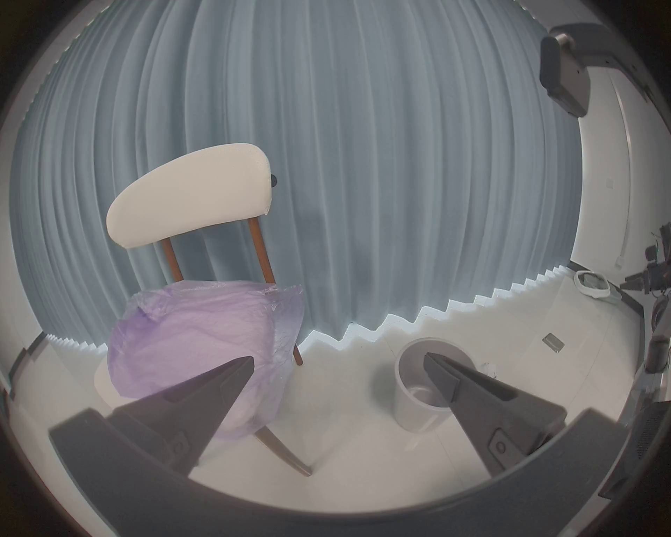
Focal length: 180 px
what's the real distance the spot at pixel (341, 318) to the spot at pixel (499, 293)
I need it in cm. Answer in a sentence. Answer: The distance of the spot at pixel (341, 318) from the spot at pixel (499, 293) is about 108.5 centimeters.
As seen in the photo, which lies farther from the camera: the spot at pixel (499, 293) or the spot at pixel (261, 241)? Answer in a sentence. Answer: In terms of distance to the camera, between the spot at pixel (499, 293) and the spot at pixel (261, 241) the larger belongs to the spot at pixel (499, 293).
Find the depth of the spot at pixel (345, 156). I need it in cm. Answer in a sentence. Answer: The camera is separated from the spot at pixel (345, 156) by 54.7 centimeters.
dist the spot at pixel (345, 156) to the spot at pixel (261, 241) in cm? Answer in a sentence. Answer: The distance from the spot at pixel (345, 156) to the spot at pixel (261, 241) is 39.0 centimeters.
